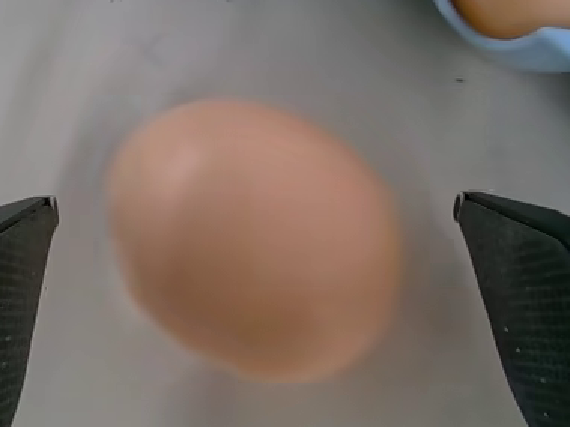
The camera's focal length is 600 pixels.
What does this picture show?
It shows a brown egg-like object on a grey surface, with a gripper's dark fingers on either side and part of a blue container in the corner.
In terms of distance from the camera, by what margin does pixel <50, 105> exceed pixel <130, 191>? Round it.
Around 3 cm.
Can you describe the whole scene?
A light brown, egg-shaped object sits on a plain grey surface between two dark gripper fingers. In the top right corner, part of a light blue container is visible with a similar brown object in it.
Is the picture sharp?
No, the main object is blurry.
